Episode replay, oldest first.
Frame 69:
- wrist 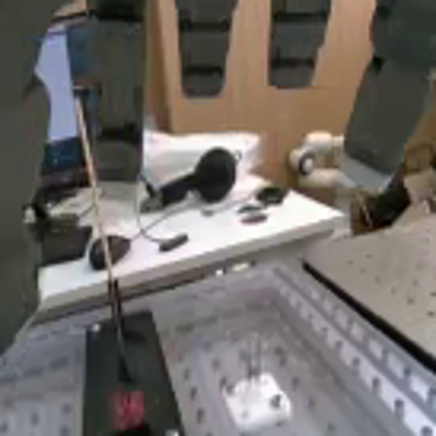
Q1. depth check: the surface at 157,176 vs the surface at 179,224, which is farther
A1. the surface at 157,176

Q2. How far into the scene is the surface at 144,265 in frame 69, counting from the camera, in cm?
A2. 80 cm

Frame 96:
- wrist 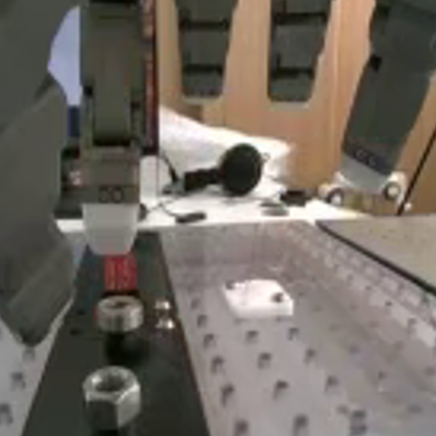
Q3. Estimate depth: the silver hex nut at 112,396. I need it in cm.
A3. 14 cm

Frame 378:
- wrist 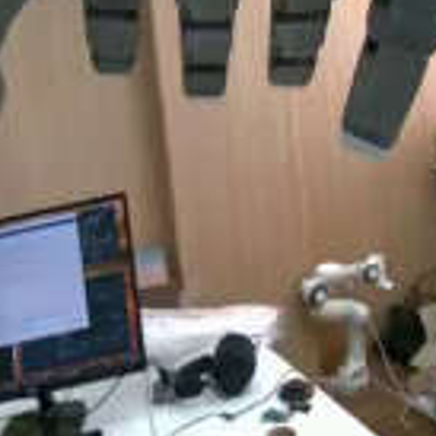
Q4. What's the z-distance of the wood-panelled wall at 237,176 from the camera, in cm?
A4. 272 cm

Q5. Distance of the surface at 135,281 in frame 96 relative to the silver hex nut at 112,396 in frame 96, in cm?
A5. 13 cm

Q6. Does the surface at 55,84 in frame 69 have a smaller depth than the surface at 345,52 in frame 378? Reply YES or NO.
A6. YES

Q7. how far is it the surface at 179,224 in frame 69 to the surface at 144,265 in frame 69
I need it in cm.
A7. 21 cm

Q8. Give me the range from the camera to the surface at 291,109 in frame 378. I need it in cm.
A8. 285 cm

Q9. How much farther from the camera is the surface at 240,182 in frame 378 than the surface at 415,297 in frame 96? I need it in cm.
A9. 242 cm

